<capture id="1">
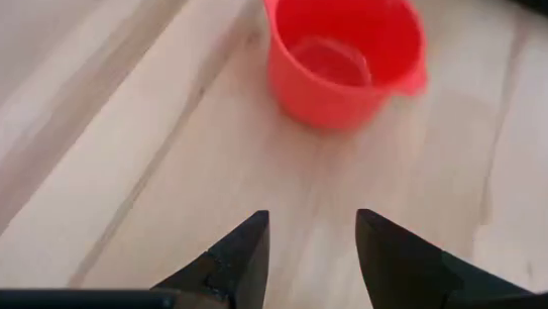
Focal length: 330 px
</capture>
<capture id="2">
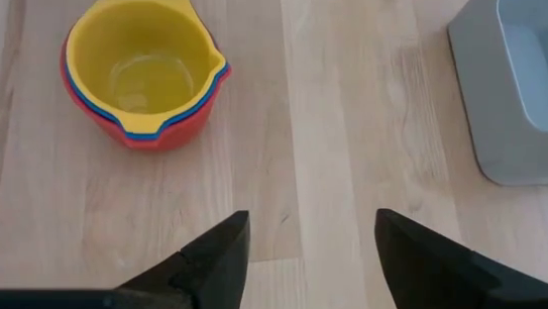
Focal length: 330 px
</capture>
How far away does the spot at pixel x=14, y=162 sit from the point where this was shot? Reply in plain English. The image puts the spot at pixel x=14, y=162 at a depth of 0.200 m.
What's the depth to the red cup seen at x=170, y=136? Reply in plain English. The distance from the camera to the red cup seen at x=170, y=136 is 0.191 m.
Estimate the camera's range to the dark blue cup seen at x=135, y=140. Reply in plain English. Seen from the camera, the dark blue cup seen at x=135, y=140 lies at a depth of 0.172 m.
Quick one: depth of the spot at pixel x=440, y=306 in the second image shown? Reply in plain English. The depth of the spot at pixel x=440, y=306 in the second image shown is 0.068 m.
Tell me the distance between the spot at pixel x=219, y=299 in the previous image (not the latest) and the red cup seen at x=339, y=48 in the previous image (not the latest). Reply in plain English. Measured point to point, the spot at pixel x=219, y=299 in the previous image (not the latest) and the red cup seen at x=339, y=48 in the previous image (not the latest) are 0.206 m apart.
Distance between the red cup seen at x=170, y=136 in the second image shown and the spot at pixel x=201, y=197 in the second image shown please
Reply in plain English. The Euclidean distance from the red cup seen at x=170, y=136 in the second image shown to the spot at pixel x=201, y=197 in the second image shown measures 0.051 m.
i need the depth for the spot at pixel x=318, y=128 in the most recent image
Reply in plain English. The spot at pixel x=318, y=128 in the most recent image sits 0.261 m from the camera.
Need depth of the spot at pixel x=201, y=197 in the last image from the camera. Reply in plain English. The distance between the lens and the spot at pixel x=201, y=197 in the last image is 0.222 m.
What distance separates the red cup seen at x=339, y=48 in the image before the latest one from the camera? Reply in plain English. The range from the camera to the red cup seen at x=339, y=48 in the image before the latest one is 0.225 m.
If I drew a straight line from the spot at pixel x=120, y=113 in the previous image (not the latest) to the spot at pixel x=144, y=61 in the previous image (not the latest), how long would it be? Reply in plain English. As the crow flies, the spot at pixel x=120, y=113 in the previous image (not the latest) to the spot at pixel x=144, y=61 in the previous image (not the latest) is 0.039 m.
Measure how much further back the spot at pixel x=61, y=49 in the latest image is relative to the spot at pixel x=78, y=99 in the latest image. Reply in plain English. The distance from the camera to the spot at pixel x=61, y=49 in the latest image minus the distance to the spot at pixel x=78, y=99 in the latest image comes out to 0.058 m.
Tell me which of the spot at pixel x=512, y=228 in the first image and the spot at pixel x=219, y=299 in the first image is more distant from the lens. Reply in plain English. In terms of distance to the camera, between the spot at pixel x=512, y=228 in the first image and the spot at pixel x=219, y=299 in the first image the larger belongs to the spot at pixel x=512, y=228 in the first image.
